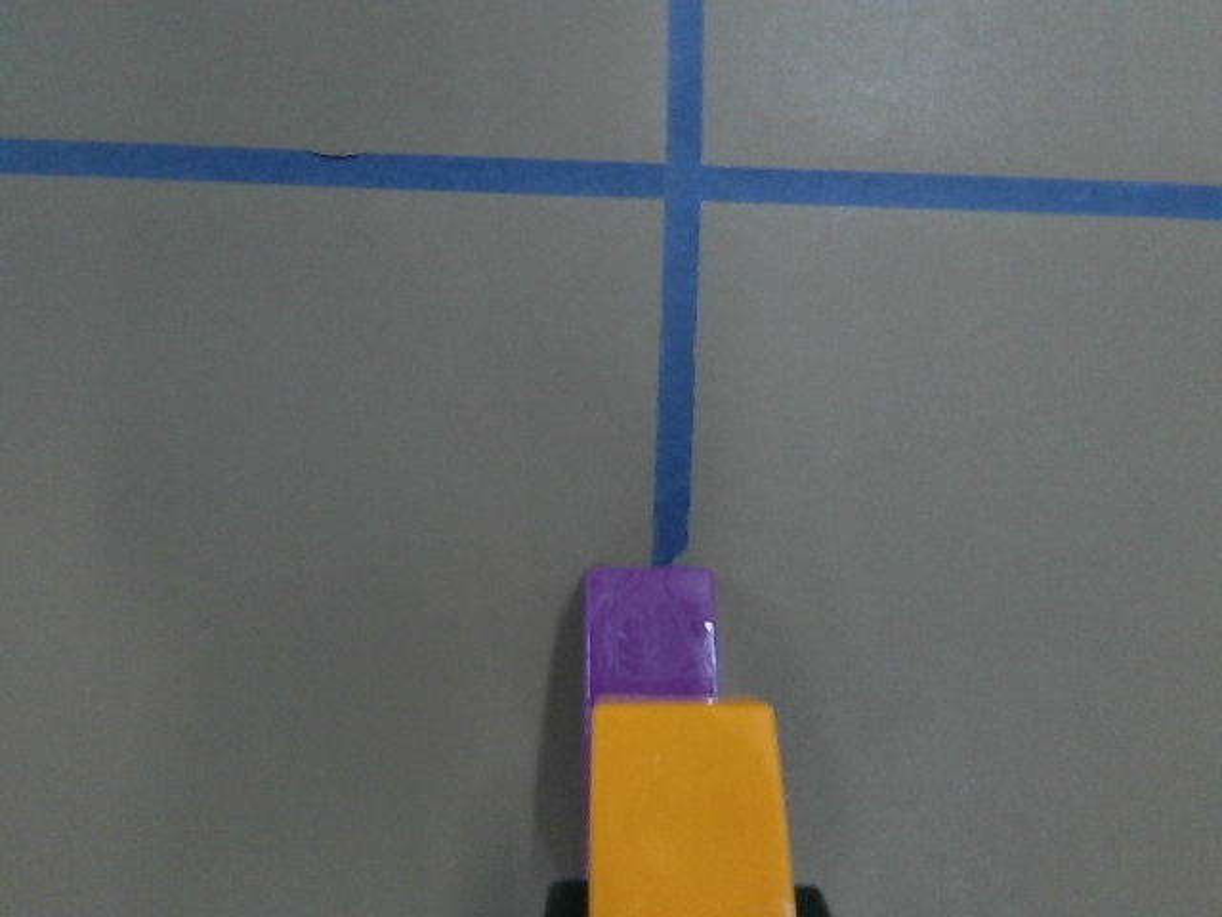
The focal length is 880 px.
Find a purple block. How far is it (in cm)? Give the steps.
Position in the image: (653, 625)
Endpoints: (587, 677), (716, 677)
Apparent size = 716 - 587 = 129 px
Physical size ≈ 2.9 cm
Distance = focal length * physical size / apparent size = 880 * 2.9 / 129 = 19.8 cm
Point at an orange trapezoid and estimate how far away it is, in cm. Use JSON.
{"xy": [688, 801], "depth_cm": 14.8}
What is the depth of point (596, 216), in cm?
24.1
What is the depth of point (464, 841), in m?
0.227
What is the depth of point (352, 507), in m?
0.234
